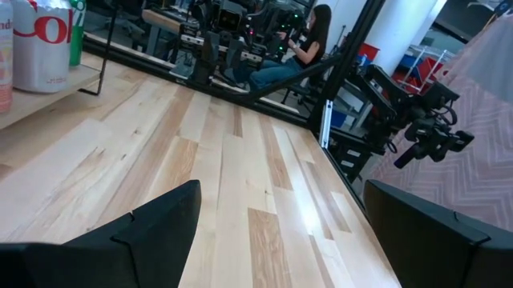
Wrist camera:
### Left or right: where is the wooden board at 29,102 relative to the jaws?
Left.

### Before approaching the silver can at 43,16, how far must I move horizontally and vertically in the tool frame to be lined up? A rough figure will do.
Left 250 mm, then up 93 mm.

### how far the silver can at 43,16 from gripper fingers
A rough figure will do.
346 mm.

